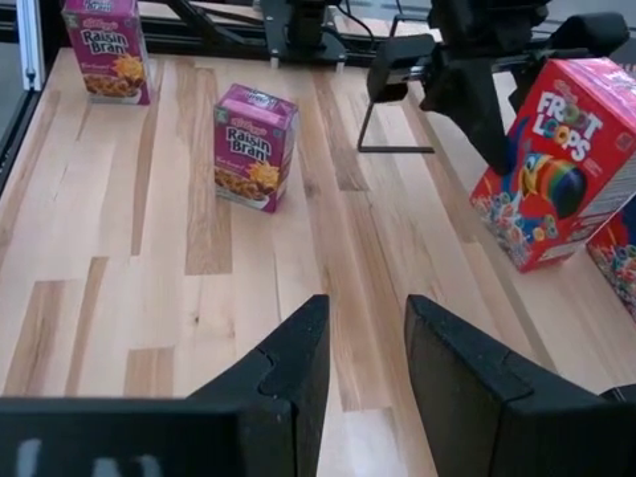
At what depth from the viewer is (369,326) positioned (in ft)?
1.385

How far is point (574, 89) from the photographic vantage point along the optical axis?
0.770 feet

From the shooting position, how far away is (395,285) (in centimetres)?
45.7

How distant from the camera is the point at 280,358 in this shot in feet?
0.234

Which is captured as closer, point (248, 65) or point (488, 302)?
point (488, 302)

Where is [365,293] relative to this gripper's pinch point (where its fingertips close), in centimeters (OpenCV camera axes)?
(3.6, 3.7, 33.6)

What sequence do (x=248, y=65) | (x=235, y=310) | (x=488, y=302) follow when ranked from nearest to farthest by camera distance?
(x=235, y=310) < (x=488, y=302) < (x=248, y=65)

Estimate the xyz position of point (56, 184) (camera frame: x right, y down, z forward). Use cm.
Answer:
(-28.5, -5.8, 47.5)

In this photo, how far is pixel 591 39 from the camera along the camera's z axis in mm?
303

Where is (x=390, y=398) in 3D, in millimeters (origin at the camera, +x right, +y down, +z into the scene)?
(64, 142, 380)

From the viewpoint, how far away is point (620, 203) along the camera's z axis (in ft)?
0.797

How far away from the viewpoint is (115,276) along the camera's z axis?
1.362ft

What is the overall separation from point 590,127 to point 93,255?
0.423 m

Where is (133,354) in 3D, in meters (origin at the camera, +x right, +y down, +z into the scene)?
(-0.158, 0.099, 0.371)

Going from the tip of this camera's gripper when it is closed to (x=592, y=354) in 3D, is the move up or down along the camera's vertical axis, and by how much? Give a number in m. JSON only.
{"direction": "down", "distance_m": 0.053}

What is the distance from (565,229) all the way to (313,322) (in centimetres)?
22.6

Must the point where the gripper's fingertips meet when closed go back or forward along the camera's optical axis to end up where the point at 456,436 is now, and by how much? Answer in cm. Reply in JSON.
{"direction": "back", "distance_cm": 3.5}

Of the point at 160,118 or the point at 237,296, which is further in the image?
the point at 160,118

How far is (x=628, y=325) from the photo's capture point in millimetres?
282

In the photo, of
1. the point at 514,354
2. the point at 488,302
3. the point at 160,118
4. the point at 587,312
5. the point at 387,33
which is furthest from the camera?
the point at 387,33

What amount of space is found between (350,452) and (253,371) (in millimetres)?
322

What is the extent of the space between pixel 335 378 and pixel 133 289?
0.206m

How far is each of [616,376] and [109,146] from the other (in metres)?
0.545

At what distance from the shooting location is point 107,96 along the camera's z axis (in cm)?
56.8

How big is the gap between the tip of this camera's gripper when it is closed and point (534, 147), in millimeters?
216

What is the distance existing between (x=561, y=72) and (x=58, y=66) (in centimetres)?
63.4

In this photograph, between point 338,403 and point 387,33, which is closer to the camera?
point 338,403
